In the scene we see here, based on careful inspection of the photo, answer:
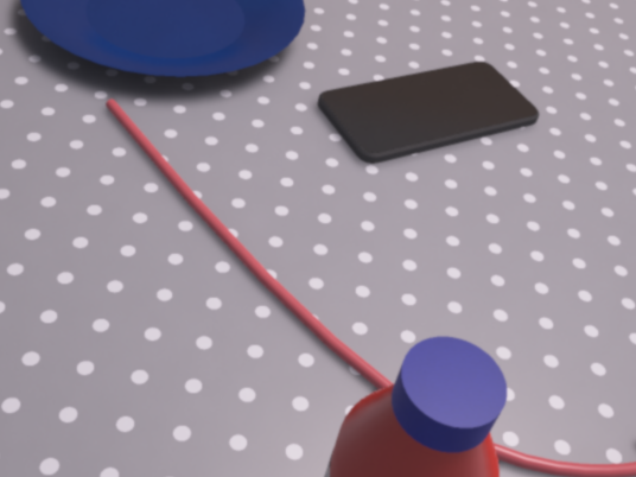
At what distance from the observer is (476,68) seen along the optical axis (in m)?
0.579

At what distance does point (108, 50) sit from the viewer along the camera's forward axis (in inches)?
20.62

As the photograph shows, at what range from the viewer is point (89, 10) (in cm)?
56.3

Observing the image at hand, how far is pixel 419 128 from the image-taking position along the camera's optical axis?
519mm

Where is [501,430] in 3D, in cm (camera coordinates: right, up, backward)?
(8.5, -8.9, -38.1)

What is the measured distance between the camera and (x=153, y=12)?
57.3 centimetres

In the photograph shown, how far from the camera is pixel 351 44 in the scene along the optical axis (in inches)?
23.27

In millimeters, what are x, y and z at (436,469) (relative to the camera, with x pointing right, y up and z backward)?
(33, -65, -230)

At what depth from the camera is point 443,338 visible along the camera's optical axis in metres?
0.235

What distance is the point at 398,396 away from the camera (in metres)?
0.227

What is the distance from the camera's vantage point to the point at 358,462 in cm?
24.2

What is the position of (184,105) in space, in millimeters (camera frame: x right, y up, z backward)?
(-84, 84, -513)
